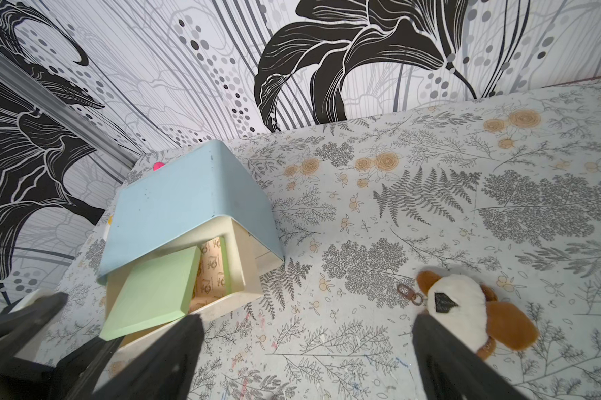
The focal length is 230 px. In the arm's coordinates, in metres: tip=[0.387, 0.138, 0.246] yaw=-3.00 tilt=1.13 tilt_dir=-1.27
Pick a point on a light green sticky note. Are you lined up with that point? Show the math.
Light green sticky note: at (154, 296)
Spot straight below the gripper: (371, 362)
Error right in the image ≈ -0.187 m
Error up in the image ≈ 0.044 m
Image right, in the arm's axes = (cos(yaw), sin(yaw)) = (cos(-3.00), sin(-3.00)) = (-0.990, -0.141)
Image up, in the arm's axes = (-sin(yaw), cos(yaw)) = (0.141, -0.990)
Move = error right * image right + error up * image up = -0.187 * (-0.990, -0.141) + 0.044 * (0.141, -0.990) = (0.191, -0.017) m
New position = tip + move = (0.387, 0.138) + (0.191, -0.017) = (0.578, 0.121) m
Distance to move = sqrt(0.191^2 + (-0.017)^2) = 0.192 m
Lined up (within 0.02 m)? 0.192 >= 0.02, so no
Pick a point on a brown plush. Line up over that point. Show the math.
Brown plush: at (511, 329)
Spot straight below the gripper: (371, 362)
Error right in the image ≈ 0.141 m
Error up in the image ≈ 0.021 m
Image right, in the arm's axes = (cos(yaw), sin(yaw)) = (cos(-3.00), sin(-3.00)) = (-0.990, -0.141)
Image up, in the arm's axes = (-sin(yaw), cos(yaw)) = (0.141, -0.990)
Move = error right * image right + error up * image up = 0.141 * (-0.990, -0.141) + 0.021 * (0.141, -0.990) = (-0.137, -0.041) m
New position = tip + move = (0.387, 0.138) + (-0.137, -0.041) = (0.250, 0.097) m
Distance to move = sqrt((-0.137)^2 + (-0.041)^2) = 0.143 m
Lined up before moving (within 0.02 m)? 0.143 >= 0.02, so no
